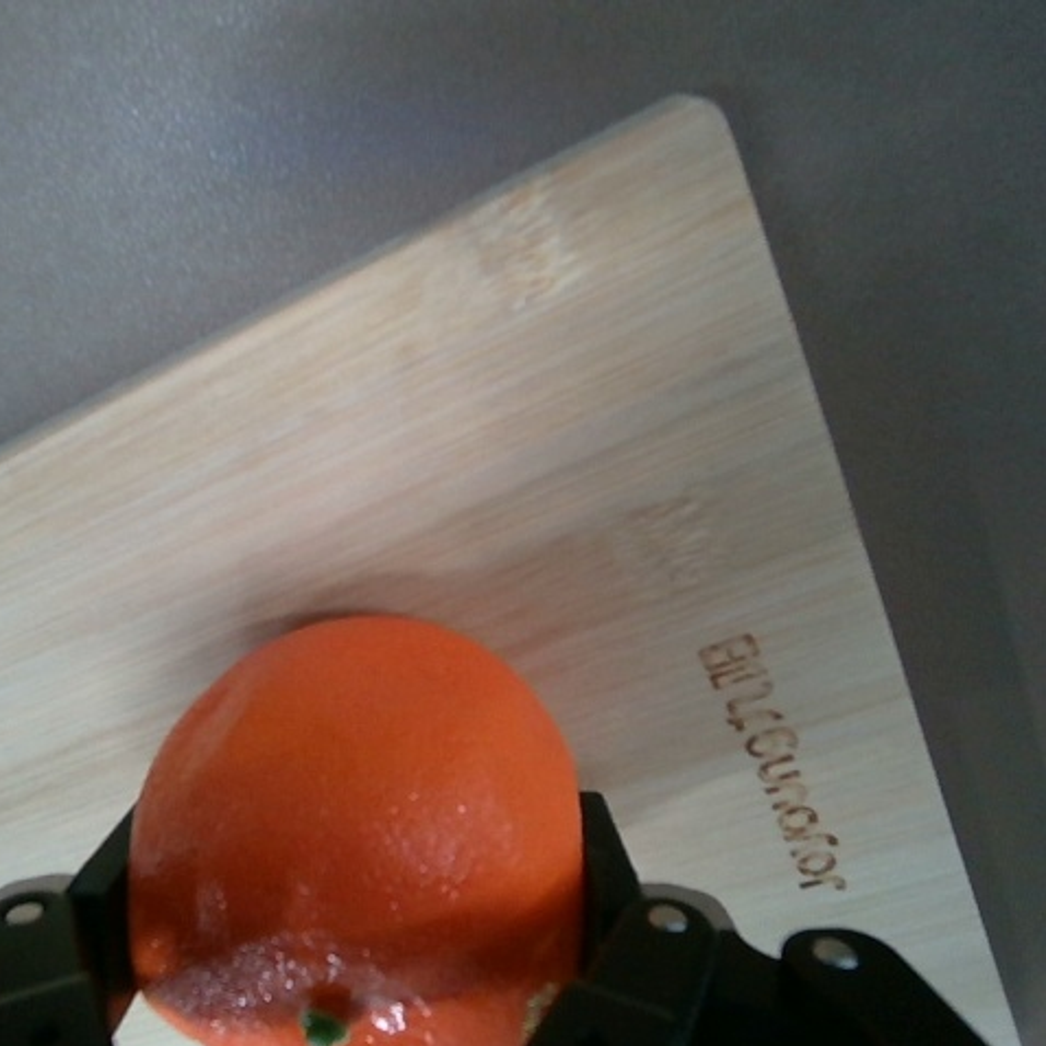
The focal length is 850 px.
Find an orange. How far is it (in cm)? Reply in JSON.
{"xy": [355, 858], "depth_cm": 10.7}
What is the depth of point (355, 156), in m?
0.13
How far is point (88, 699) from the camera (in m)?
0.17
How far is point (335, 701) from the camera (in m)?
0.12
